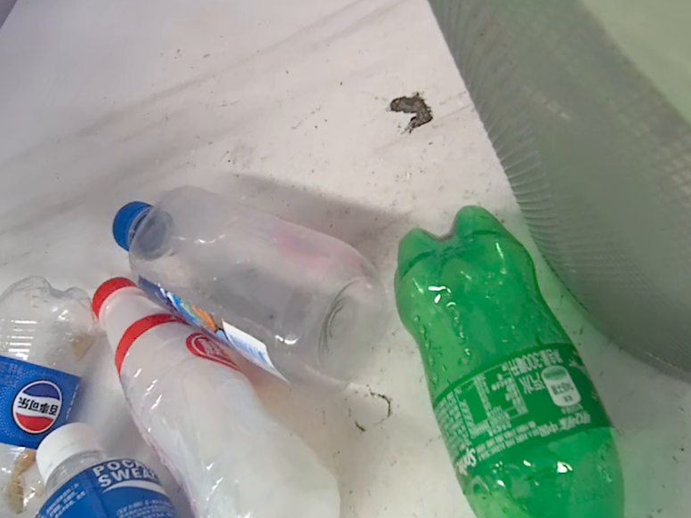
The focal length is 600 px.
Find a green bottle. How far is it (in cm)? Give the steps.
Location: (514, 411)
Edges: (459, 484), (609, 418)
Size in pixels = √((609 - 459)² + (484 - 418)²) = 164 px
Actual size ≈ 5.7 cm
Depth = focal length × actual size / size in pixels = 600 × 5.7 / 164 = 20.9 cm
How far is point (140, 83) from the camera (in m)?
0.50
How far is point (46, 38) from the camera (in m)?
0.61
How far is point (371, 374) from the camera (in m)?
0.30
